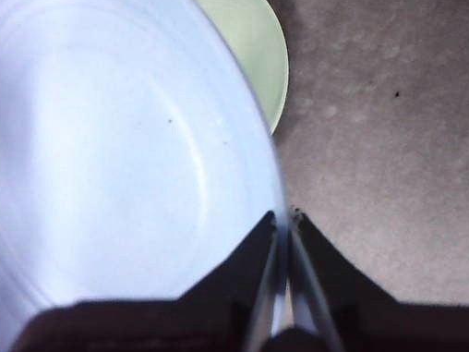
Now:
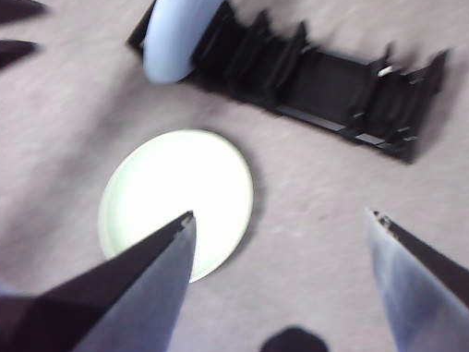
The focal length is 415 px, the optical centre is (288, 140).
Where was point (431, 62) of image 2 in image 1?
out of view
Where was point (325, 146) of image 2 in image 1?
out of view
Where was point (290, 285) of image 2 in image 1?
[348, 187]
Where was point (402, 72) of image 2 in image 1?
out of view
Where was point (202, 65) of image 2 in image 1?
out of view
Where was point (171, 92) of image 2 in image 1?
out of view
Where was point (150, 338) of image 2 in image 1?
on the gripper
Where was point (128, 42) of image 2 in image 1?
out of view
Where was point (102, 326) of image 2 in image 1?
on the gripper
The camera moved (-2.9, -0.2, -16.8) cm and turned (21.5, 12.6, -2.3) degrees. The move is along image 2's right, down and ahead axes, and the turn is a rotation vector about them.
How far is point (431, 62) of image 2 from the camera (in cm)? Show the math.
Same point in image 1: out of view, so can't triangulate
Depth by eye ~ 45.7 cm
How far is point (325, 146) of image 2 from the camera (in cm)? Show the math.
Same point in image 1: out of view, so can't triangulate
Depth by eye ~ 53.0 cm
